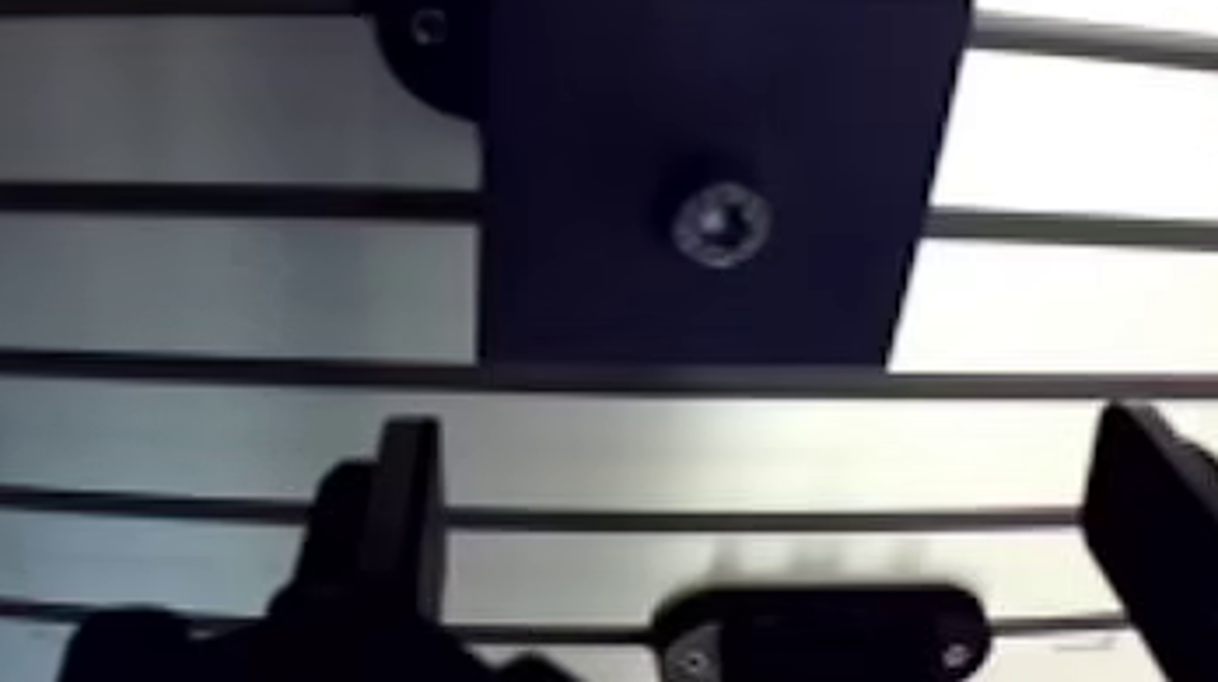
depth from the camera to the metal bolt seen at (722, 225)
approx. 0.212 m
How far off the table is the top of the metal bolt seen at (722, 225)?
approx. 0.079 m
